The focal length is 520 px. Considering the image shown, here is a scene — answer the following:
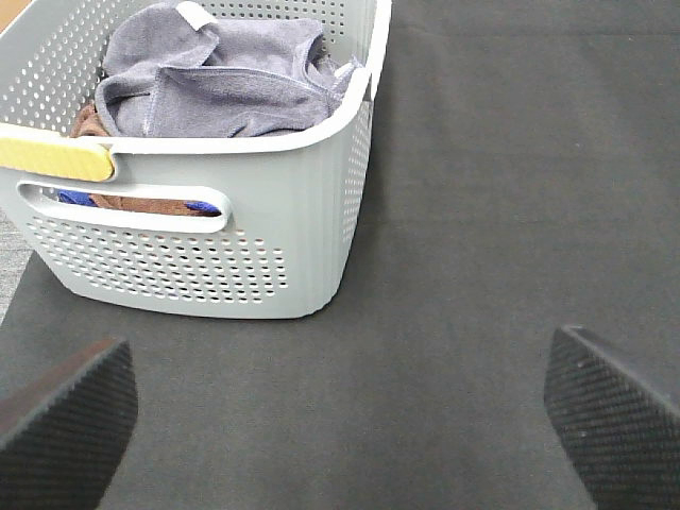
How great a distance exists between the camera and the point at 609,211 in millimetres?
480

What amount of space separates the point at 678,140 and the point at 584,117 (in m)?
0.092

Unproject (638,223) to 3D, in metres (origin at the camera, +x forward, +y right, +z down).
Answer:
(0.470, 0.266, -0.007)

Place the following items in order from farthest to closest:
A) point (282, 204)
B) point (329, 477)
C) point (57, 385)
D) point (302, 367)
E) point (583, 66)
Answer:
point (583, 66)
point (302, 367)
point (329, 477)
point (282, 204)
point (57, 385)

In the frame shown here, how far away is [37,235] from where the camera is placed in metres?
0.343

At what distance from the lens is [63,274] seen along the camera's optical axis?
388mm

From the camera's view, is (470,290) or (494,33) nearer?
(470,290)

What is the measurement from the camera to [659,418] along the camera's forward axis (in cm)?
8.4

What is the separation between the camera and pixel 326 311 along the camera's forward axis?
41.6 centimetres

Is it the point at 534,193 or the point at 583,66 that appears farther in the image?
the point at 583,66

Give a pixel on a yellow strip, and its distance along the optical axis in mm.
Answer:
(52, 156), 261 mm

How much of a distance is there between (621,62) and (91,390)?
69.4 centimetres

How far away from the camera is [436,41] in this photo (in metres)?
0.666

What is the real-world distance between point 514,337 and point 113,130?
14.19 inches

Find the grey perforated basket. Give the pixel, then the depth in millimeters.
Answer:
(288, 244), 324 millimeters

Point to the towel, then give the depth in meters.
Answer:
(218,80), 0.432 meters

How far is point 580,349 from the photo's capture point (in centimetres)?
10.6

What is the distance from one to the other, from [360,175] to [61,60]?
26.2cm

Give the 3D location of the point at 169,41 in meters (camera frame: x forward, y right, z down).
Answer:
(0.497, -0.158, -0.178)

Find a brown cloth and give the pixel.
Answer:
(138, 203)

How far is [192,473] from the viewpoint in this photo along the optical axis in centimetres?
34.0
